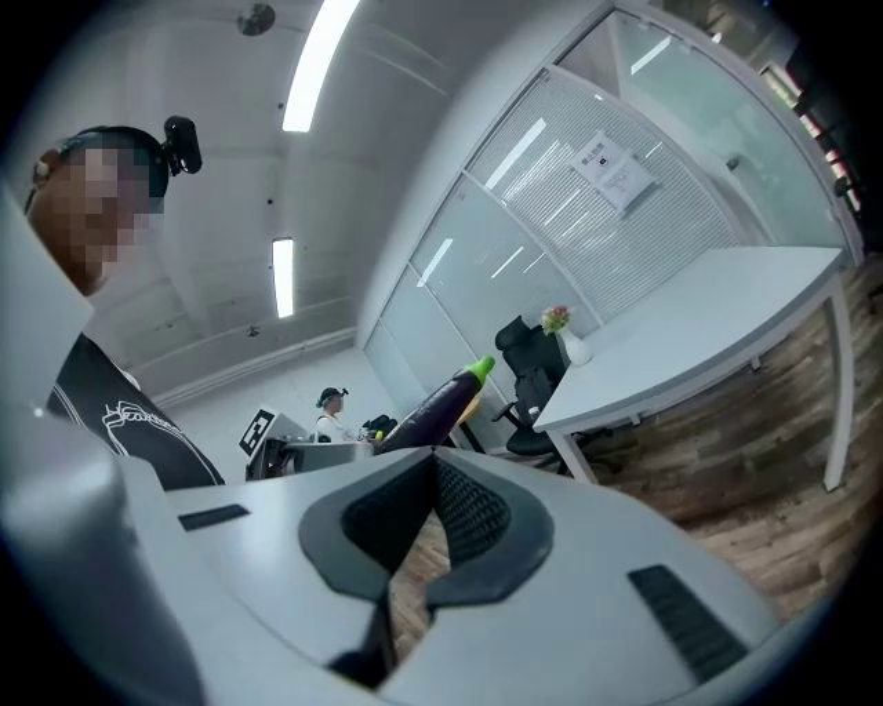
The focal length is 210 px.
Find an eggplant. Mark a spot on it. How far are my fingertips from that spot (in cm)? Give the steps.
Where the fingertips would meet: pixel (427, 446), depth ≈ 10.7 cm
Eggplant: pixel (440, 399), depth ≈ 17.5 cm
Ahead = object depth − fingertip depth = 17.5 − 10.7 = 6.8 cm
Right of the fingertips ≈ 0.7 cm
Down from the fingertips ≈ -1.0 cm
Total distance = √(ahead² + right² + down²) = √(6.8² + 0.7² + (-1.0)²) = 6.9 cm
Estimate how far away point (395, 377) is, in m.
3.25
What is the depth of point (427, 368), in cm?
263.5
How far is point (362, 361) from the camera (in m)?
3.76
